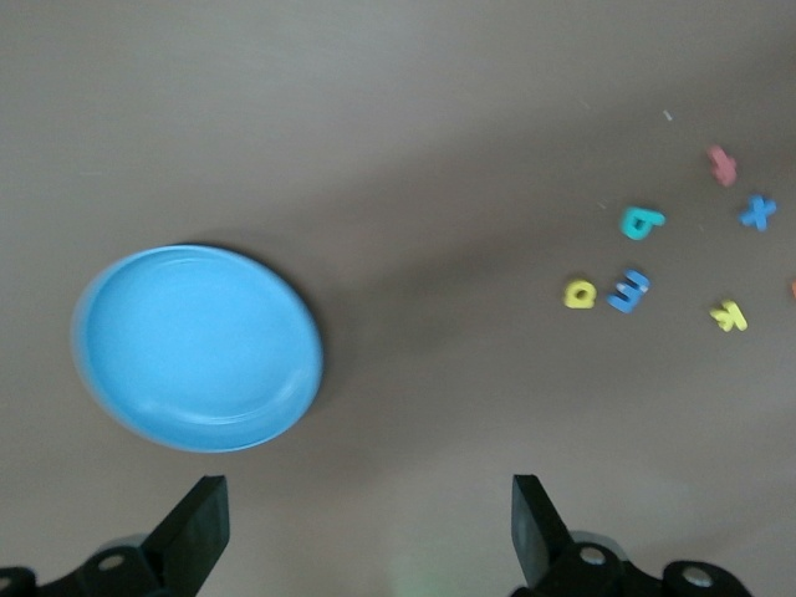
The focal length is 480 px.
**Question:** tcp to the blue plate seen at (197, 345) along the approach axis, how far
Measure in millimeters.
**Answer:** About 262 mm, forward only.

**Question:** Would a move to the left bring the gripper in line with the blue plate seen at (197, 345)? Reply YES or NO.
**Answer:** YES.

